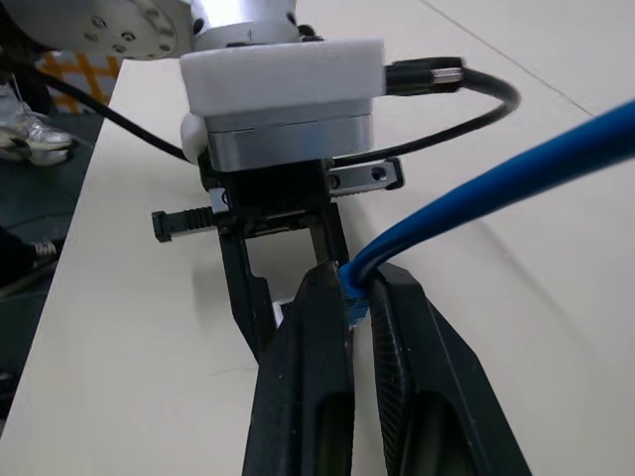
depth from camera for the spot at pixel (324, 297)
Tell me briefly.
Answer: The distance between the lens and the spot at pixel (324, 297) is 76 mm.
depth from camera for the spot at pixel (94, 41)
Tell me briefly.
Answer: The distance between the lens and the spot at pixel (94, 41) is 180 mm.
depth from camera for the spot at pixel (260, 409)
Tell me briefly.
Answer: The distance between the lens and the spot at pixel (260, 409) is 61 mm.
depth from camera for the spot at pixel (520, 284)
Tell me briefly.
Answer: The distance between the lens and the spot at pixel (520, 284) is 205 mm.
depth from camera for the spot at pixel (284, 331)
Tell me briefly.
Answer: The distance between the lens and the spot at pixel (284, 331) is 71 mm.
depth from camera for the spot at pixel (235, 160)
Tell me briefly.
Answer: The distance between the lens and the spot at pixel (235, 160) is 102 mm.
